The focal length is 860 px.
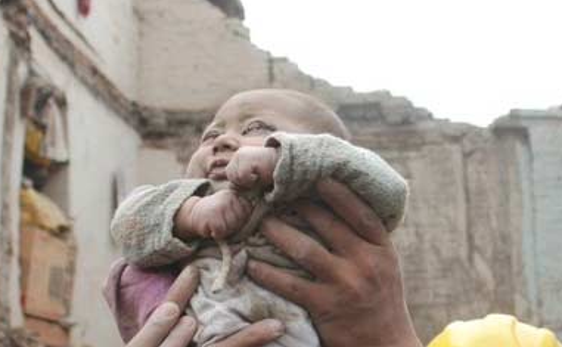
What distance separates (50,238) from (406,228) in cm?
432

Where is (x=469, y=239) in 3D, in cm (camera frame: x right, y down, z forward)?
(225, 79, 1027)

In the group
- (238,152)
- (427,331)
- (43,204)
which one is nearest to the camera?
(238,152)

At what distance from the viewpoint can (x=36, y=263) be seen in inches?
299

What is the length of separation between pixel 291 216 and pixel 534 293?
8.95m

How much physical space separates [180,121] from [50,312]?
366 cm

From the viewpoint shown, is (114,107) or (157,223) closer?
(157,223)

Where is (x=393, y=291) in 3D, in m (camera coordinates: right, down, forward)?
(0.22, 0.23, 1.65)

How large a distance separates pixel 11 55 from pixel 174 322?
6.34 metres

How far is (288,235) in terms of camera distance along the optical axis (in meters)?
1.62

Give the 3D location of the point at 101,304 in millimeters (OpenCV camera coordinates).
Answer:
(-1954, 1425, 9184)

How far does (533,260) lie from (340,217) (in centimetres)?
901

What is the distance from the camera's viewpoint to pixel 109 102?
9920mm

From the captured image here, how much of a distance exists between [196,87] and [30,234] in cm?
395

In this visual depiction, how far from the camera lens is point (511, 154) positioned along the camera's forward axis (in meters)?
10.5

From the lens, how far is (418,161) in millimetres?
10529

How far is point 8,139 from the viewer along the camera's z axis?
23.6ft

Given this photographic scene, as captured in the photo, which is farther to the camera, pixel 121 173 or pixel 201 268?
pixel 121 173

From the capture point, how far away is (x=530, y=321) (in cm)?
998

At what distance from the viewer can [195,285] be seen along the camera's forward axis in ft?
5.28

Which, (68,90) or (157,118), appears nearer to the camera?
(68,90)

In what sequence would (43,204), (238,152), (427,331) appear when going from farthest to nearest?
1. (427,331)
2. (43,204)
3. (238,152)

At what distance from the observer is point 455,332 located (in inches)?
124
